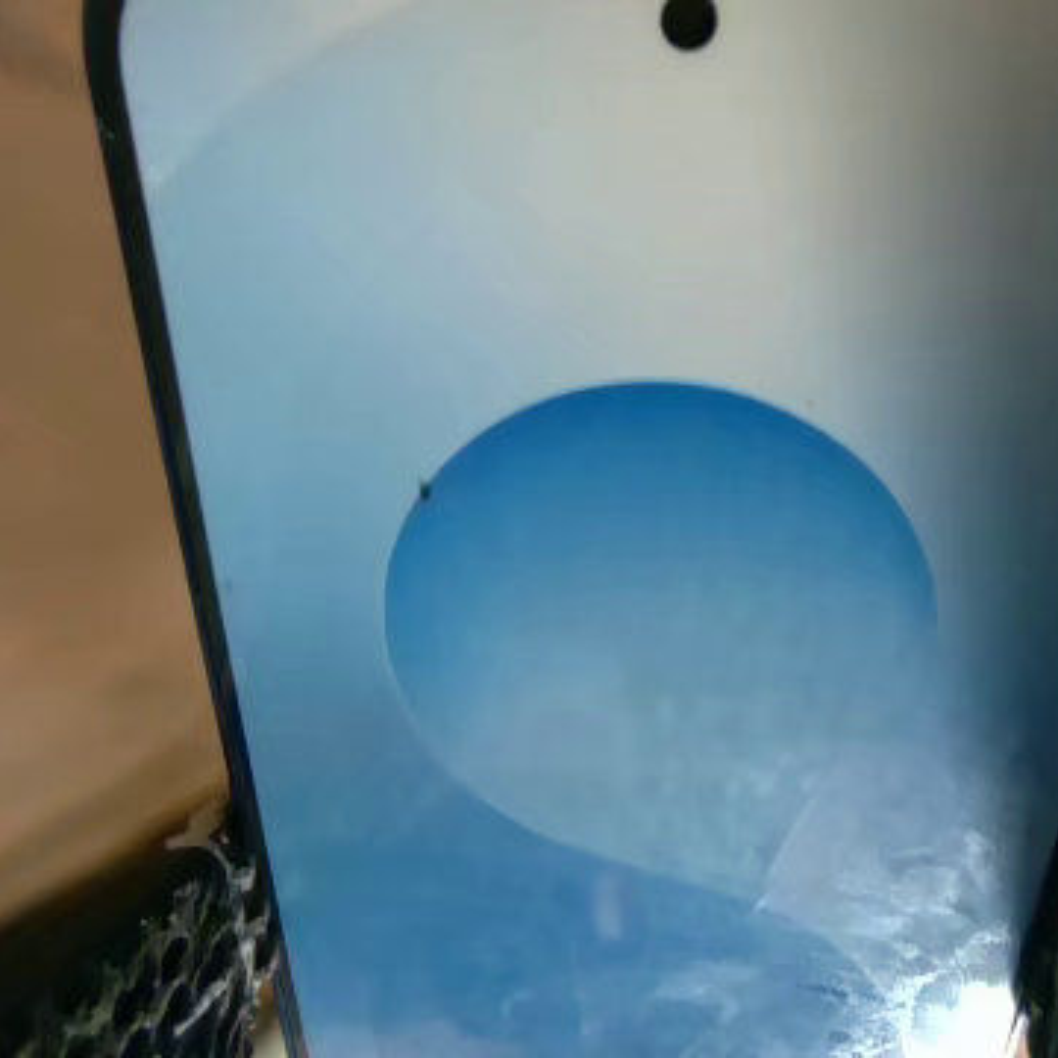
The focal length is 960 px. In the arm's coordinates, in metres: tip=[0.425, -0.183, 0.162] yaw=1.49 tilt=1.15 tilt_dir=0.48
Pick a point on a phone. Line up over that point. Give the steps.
Phone: pixel (692, 310)
Where the gripper would land: (654, 868)
Gap right in the image ≈ 0.033 m
Gap up in the image ≈ 0.039 m
Image right, in the arm's axes = (cos(yaw), sin(yaw)) = (cos(1.49), sin(1.49)) = (0.081, 0.997)
Image up, in the arm's axes = (-sin(yaw), cos(yaw)) = (-0.997, 0.081)
Move = gap right × image right + gap up × image up = 0.033 × (0.081, 0.997) + 0.039 × (-0.997, 0.081) = (-0.036, 0.036) m
Target = tip + move = (0.425, -0.183) + (-0.036, 0.036) = (0.389, -0.147) m
Distance to move = √((-0.036)² + 0.036²) = 0.051 m
Lined up already (within 0.02 m)? 0.051 ≥ 0.02, so no
